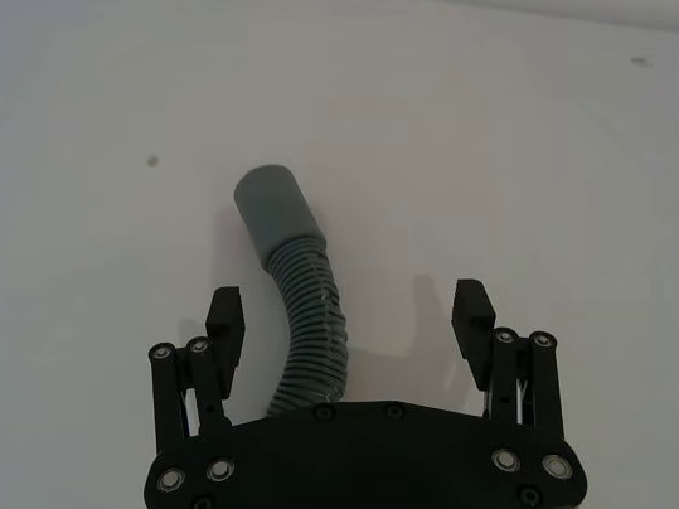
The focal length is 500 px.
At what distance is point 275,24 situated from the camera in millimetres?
281

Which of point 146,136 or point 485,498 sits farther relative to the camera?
point 146,136

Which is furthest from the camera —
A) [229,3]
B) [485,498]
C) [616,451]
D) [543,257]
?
[229,3]

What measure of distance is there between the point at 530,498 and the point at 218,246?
5.97 inches

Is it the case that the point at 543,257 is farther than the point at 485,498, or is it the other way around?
the point at 543,257

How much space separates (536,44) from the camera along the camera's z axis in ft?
0.930

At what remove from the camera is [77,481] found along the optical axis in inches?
6.57

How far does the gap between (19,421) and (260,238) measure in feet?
0.358

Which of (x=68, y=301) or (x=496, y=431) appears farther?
(x=68, y=301)

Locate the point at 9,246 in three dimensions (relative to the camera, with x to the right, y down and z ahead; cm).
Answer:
(-14.0, -0.4, 20.5)

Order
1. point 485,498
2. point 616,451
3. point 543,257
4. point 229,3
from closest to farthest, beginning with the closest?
point 485,498 → point 616,451 → point 543,257 → point 229,3

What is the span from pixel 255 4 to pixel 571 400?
10.45 inches

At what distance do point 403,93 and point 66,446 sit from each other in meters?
0.218

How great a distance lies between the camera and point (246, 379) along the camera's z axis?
7.28 inches

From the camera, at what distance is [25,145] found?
0.758 ft

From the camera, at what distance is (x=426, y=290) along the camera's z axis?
20.8 cm

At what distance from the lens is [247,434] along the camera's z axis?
0.369 ft

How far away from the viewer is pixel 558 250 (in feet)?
0.720

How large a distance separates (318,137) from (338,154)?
1.4 centimetres

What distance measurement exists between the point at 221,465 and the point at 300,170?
0.152m

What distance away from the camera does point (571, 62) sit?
0.914 ft

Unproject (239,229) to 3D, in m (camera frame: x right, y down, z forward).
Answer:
(-0.043, -0.011, 0.215)

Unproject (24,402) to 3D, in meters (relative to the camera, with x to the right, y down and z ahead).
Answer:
(-0.116, 0.054, 0.179)
